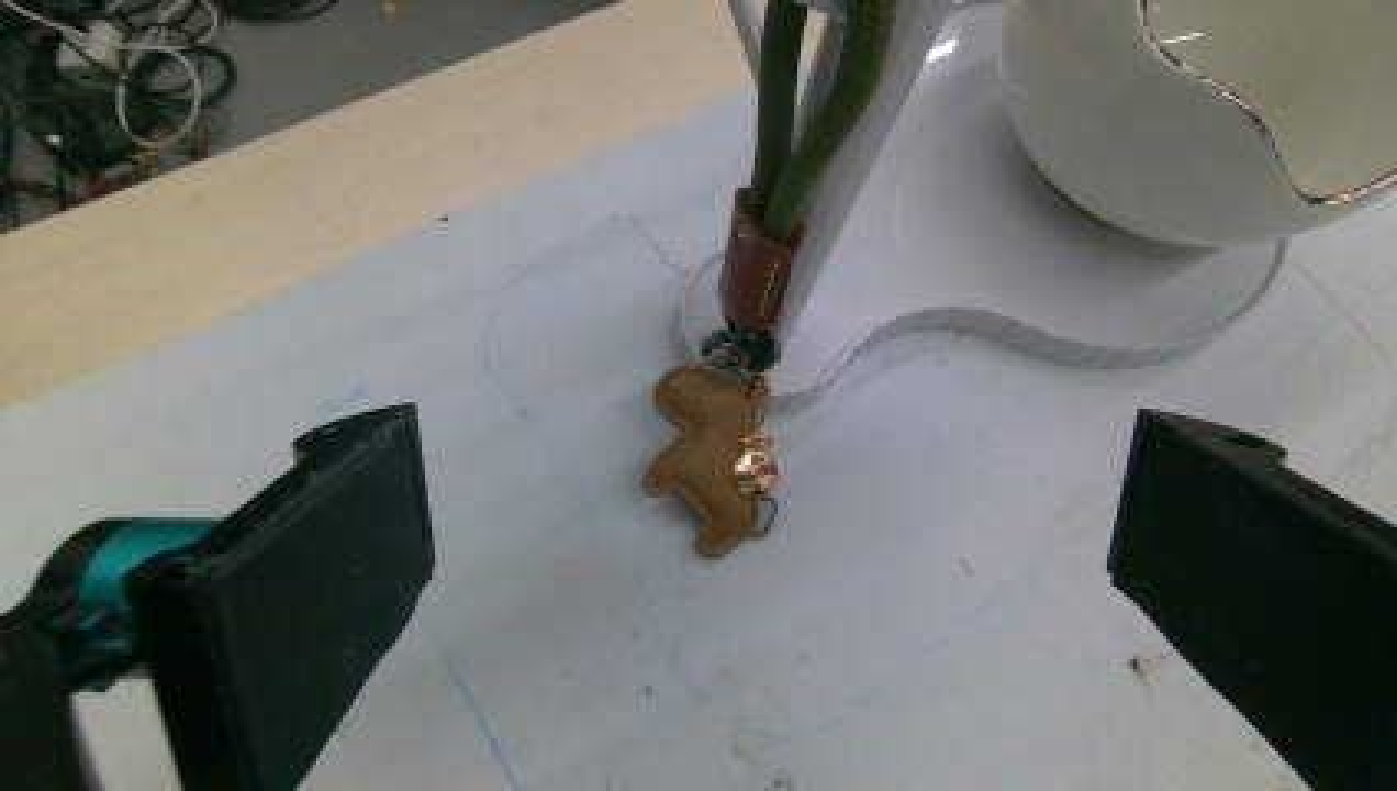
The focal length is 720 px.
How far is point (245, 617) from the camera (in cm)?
5.7
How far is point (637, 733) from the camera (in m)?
0.20
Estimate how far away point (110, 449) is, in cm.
21.2
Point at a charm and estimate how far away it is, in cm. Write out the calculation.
Location: (716, 469)
Endpoints: (710, 367), (710, 555)
Apparent size = 555 - 367 = 188 px
Physical size ≈ 5.6 cm
Distance from the camera = focal length × physical size / apparent size = 720 × 5.6 / 188 = 21.4 cm
